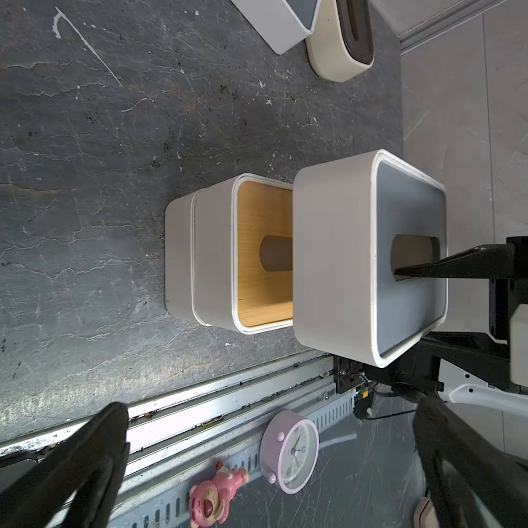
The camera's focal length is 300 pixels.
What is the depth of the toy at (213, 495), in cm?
30.0
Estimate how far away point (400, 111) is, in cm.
76.1
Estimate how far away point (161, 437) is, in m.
0.30
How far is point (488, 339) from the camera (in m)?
0.21
